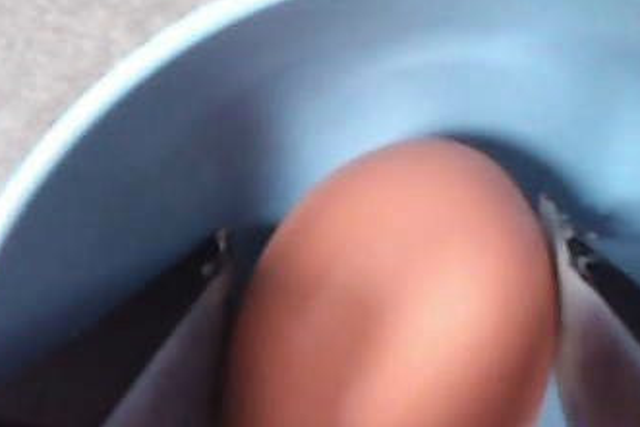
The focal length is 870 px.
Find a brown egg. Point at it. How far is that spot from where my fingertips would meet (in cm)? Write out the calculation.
Where the fingertips would meet: pixel (392, 254), depth ~ 13.4 cm
Brown egg: pixel (397, 335), depth ~ 10.6 cm
Forward = object depth - fingertip depth = 10.6 - 13.4 = -2.8 cm
Right of the fingertips ~ 0.1 cm
Down from the fingertips ~ 0.5 cm
Total distance = sqrt(forward**2 + right**2 + down**2) = sqrt((-2.8)**2 + 0.1**2 + 0.5**2) = 2.8 cm
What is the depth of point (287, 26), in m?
0.105
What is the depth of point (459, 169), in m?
0.122
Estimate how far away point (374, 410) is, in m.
0.103
